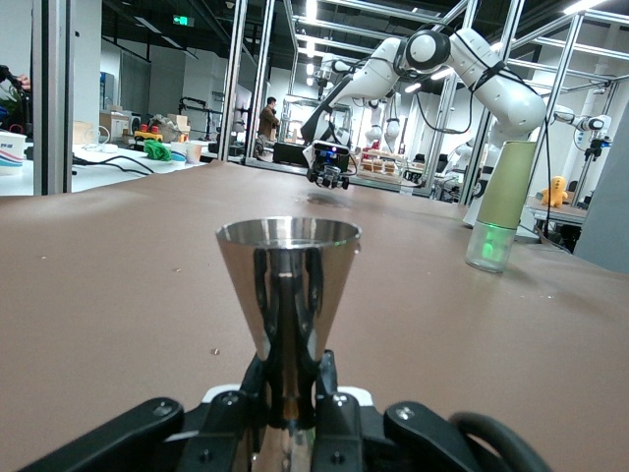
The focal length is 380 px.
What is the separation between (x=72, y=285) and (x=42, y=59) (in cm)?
38.8

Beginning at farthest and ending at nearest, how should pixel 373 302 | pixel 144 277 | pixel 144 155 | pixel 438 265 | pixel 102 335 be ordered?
pixel 144 155 → pixel 438 265 → pixel 373 302 → pixel 144 277 → pixel 102 335

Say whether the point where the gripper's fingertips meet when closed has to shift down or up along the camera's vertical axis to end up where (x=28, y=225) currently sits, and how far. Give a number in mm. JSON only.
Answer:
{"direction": "up", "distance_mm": 81}

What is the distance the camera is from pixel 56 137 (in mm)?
587

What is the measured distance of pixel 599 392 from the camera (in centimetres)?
34.4

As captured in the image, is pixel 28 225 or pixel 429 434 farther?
pixel 28 225

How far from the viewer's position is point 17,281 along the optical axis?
35.3 cm

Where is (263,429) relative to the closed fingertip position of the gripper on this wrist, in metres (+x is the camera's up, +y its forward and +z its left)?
(-0.004, -0.031, 0.009)

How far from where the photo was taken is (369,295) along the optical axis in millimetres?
476

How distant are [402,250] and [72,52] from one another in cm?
63.6

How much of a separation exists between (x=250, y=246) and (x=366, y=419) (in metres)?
0.067

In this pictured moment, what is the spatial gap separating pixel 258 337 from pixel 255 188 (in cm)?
109.8

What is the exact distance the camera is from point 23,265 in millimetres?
387

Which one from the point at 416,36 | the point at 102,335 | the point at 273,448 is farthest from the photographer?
the point at 416,36

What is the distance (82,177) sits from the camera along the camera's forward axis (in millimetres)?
929

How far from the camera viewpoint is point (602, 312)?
577mm

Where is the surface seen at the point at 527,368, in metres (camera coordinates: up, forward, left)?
(-0.124, 0.365, -0.203)

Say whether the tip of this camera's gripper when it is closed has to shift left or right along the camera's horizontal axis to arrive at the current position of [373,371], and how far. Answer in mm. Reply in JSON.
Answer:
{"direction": "right", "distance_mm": 57}

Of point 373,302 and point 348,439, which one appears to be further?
point 373,302

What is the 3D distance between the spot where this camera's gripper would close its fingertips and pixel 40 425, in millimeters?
150

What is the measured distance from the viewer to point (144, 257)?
46.9cm

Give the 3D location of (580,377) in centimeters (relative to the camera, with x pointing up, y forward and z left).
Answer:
(-13.3, 36.7, -25.5)

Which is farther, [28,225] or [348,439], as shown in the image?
[28,225]

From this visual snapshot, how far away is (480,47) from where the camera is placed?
0.973 m

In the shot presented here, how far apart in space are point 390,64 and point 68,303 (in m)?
1.046

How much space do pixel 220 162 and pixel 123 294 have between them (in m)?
1.417

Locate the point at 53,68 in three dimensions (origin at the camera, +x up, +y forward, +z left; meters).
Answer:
(0.250, 0.550, 0.384)
